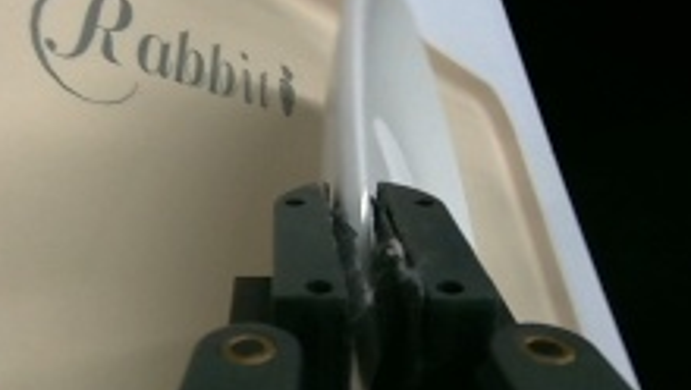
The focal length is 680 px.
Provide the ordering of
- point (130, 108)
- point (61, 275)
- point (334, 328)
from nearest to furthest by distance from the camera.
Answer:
1. point (334, 328)
2. point (61, 275)
3. point (130, 108)

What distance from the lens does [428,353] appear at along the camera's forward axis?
8.0cm

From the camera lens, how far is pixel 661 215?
1188mm

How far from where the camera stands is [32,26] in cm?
13.7

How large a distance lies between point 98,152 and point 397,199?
0.067 m

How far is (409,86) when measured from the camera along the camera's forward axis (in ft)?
0.677

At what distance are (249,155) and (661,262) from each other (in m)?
1.141

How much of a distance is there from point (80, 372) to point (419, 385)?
0.073m

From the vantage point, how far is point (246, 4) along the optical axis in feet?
0.716

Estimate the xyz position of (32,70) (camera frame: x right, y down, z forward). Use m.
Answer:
(-0.063, -0.025, 0.134)

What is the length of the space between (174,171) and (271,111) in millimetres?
56

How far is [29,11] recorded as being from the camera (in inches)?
5.42

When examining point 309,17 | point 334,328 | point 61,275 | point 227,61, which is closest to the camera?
point 334,328

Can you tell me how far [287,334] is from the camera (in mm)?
73

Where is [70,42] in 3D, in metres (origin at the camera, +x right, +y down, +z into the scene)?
(-0.060, -0.033, 0.145)

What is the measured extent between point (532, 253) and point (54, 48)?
0.328 metres

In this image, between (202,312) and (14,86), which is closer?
(14,86)

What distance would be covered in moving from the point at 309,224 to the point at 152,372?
0.193ft

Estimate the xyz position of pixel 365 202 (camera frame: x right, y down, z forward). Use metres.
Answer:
(0.003, 0.001, 0.118)

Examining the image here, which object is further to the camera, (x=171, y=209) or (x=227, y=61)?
(x=227, y=61)

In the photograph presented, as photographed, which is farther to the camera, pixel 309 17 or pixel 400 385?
pixel 309 17

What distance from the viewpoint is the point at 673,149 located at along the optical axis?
1185 millimetres

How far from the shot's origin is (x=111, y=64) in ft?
0.507
